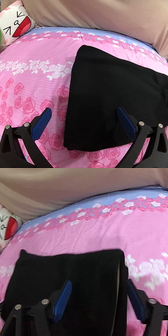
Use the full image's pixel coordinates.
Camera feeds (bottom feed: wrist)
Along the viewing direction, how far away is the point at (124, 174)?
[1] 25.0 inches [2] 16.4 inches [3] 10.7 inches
3
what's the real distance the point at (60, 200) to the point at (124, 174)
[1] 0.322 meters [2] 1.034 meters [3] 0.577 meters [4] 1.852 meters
1
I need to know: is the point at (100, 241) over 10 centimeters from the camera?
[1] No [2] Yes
2
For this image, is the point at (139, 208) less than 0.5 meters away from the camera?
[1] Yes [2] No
1
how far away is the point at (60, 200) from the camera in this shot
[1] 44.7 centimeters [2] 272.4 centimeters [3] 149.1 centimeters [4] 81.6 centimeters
1
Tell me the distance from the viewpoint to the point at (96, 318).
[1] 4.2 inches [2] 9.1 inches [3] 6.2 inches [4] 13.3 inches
1
